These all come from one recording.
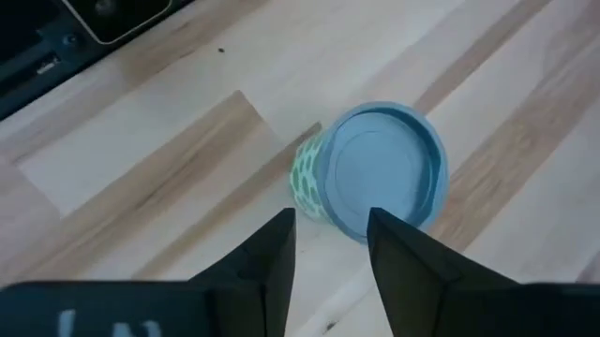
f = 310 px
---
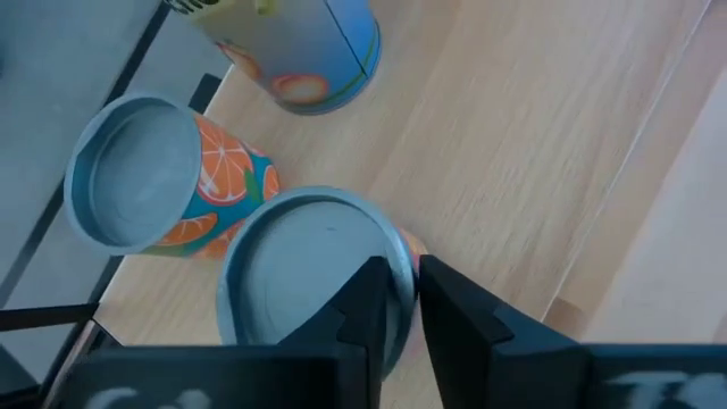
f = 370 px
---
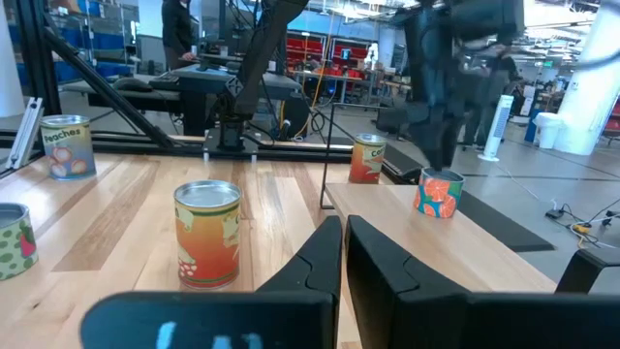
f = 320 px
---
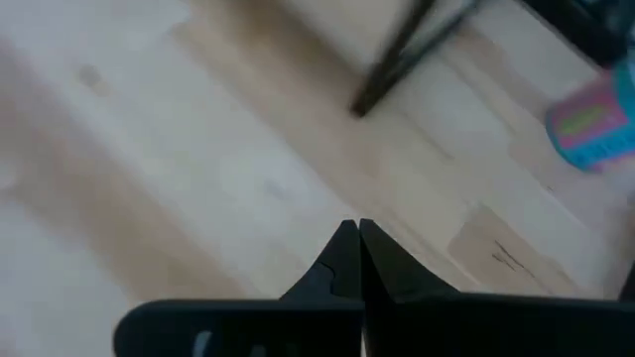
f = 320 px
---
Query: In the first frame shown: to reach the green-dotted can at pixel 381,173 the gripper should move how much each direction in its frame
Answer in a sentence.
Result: The three-part move needed to put the fingertips on the green-dotted can at pixel 381,173 is 2.5 cm right, 0.5 cm up and 3.3 cm forward.
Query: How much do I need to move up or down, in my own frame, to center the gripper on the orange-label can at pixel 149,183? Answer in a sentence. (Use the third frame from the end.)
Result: Seen from the wrist camera, the orange-label can at pixel 149,183 sits off the gripper axis vertically, at 2.0 cm up.
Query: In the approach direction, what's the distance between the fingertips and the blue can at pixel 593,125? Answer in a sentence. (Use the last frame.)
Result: Looking down the gripper's axis, the fingertips are behind the blue can at pixel 593,125 by 10.2 cm.
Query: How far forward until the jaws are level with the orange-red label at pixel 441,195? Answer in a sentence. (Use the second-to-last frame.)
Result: Along the tool axis, the orange-red label at pixel 441,195 sits beyond the tool tip by 32.0 cm.
